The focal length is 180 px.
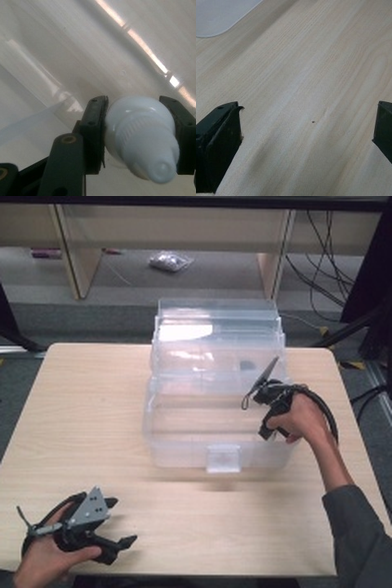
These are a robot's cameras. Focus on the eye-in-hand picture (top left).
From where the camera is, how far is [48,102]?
0.17 m

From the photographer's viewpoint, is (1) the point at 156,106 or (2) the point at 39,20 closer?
(1) the point at 156,106

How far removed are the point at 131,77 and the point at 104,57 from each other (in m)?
0.03

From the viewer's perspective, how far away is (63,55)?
0.16 meters

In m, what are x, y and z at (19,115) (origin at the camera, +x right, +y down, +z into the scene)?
(-0.071, 0.016, 0.172)

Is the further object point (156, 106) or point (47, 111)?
point (47, 111)

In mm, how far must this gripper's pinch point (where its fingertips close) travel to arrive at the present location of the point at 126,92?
50

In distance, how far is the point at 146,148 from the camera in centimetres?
6.0

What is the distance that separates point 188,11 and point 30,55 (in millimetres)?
142

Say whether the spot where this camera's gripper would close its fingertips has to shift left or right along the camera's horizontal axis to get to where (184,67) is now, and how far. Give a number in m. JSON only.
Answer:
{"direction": "right", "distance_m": 0.057}

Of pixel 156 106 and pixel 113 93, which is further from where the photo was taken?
pixel 113 93

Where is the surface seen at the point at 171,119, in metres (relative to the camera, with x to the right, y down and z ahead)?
(0.035, 0.010, 0.080)

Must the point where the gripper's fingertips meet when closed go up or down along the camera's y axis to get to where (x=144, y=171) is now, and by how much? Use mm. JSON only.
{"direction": "down", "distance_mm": 18}

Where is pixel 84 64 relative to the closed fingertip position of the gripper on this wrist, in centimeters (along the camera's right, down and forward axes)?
(-3.2, -3.6, 4.8)

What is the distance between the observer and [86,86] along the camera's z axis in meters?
0.16

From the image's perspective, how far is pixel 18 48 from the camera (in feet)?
0.53

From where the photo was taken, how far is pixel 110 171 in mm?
173

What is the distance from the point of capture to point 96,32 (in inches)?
6.05

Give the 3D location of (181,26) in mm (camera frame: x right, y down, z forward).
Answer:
(72, -62, 146)

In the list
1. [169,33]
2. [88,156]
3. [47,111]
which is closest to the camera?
[88,156]

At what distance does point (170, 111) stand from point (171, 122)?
1.2 centimetres

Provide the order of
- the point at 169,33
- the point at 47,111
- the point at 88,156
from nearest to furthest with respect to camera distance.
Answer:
the point at 88,156, the point at 169,33, the point at 47,111

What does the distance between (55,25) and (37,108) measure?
0.246ft

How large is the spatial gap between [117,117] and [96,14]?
10.7 cm

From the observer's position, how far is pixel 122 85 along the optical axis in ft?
0.52

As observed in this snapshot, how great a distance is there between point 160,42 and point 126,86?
4.8cm

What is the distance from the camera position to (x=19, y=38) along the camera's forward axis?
0.526ft
